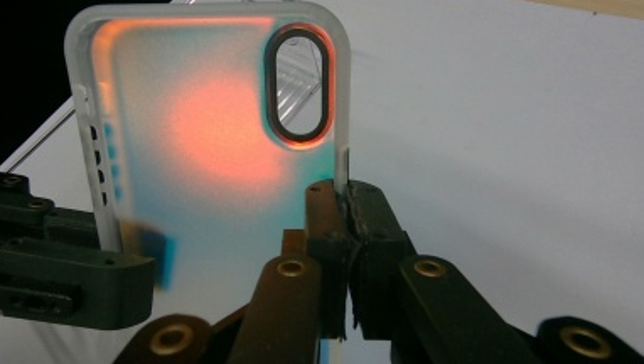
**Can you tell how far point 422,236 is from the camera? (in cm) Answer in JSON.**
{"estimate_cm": 22.5}

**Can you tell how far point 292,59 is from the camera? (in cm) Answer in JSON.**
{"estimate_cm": 32.5}

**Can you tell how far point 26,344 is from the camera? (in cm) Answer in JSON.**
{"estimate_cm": 25.4}

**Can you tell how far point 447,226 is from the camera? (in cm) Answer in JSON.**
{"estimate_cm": 22.4}

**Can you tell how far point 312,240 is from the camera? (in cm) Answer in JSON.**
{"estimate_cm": 7.7}

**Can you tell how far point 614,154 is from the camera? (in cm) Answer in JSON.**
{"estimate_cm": 22.1}

